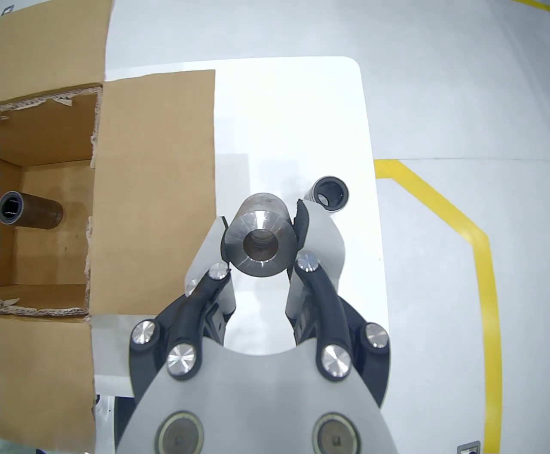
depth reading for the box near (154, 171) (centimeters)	18.3
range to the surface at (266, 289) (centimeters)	32.8
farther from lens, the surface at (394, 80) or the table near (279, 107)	surface at (394, 80)
